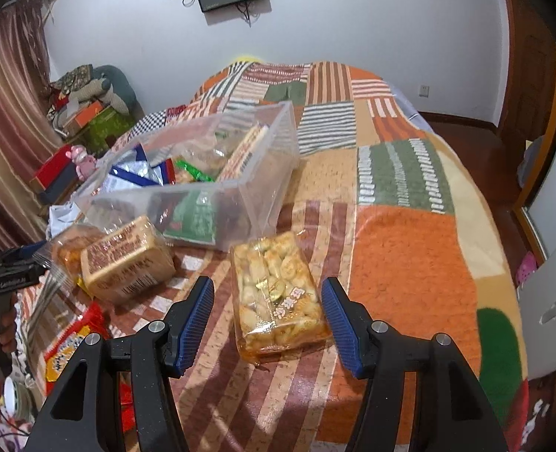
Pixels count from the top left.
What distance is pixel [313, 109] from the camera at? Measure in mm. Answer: 483 millimetres.
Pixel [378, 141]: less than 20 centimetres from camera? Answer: No.
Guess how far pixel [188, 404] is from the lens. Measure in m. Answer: 0.09 metres.
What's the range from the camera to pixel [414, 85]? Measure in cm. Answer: 118 centimetres.
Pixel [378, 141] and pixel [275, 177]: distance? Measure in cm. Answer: 17 centimetres.
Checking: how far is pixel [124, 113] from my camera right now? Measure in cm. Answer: 124 centimetres.
